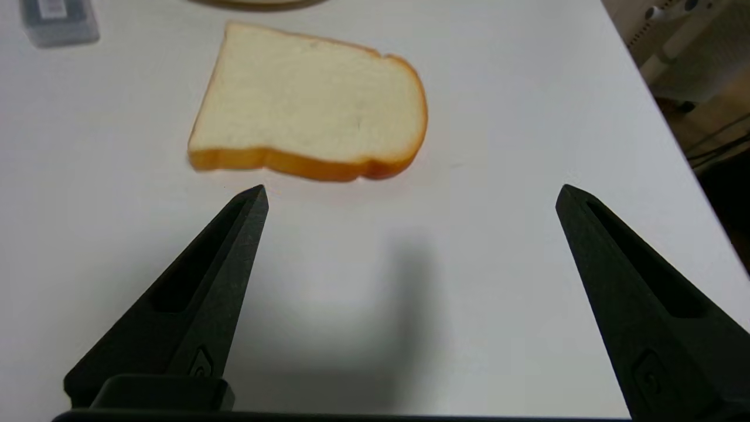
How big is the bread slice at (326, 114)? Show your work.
Real size ≈ 13.6 cm
Endpoints: (205, 94), (426, 131)
Size in pixels = √((426 − 205)² + (131 − 94)²) = 224 px
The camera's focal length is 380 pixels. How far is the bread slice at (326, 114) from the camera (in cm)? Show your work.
Distance from the camera = focal length × real size ÷ size in pixels = 380 × 13.6 ÷ 224 = 23.1 cm
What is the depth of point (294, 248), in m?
0.208
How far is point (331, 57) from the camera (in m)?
0.260
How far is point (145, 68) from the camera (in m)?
0.249
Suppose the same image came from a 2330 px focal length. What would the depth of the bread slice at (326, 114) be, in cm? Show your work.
Distance from the camera = focal length × real size ÷ size in pixels = 2330 × 13.6 ÷ 224 = 141.5 cm
